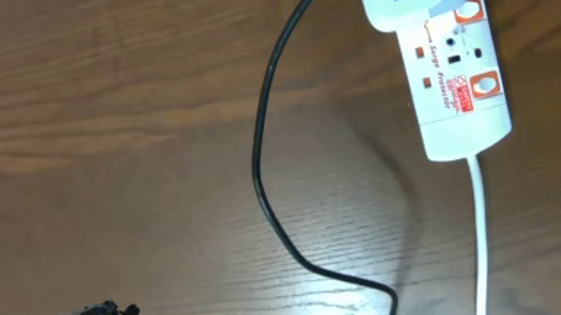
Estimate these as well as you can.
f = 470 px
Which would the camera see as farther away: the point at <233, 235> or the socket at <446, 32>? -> the point at <233, 235>
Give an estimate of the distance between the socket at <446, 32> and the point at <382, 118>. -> ~3.2 inches
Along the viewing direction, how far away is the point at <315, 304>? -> ~16.2 inches
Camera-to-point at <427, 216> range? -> ~14.6 inches
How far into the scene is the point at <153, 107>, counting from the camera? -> ~16.5 inches
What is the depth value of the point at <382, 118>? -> ~14.4 inches
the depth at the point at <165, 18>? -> ~15.9 inches
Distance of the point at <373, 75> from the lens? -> ~14.3 inches
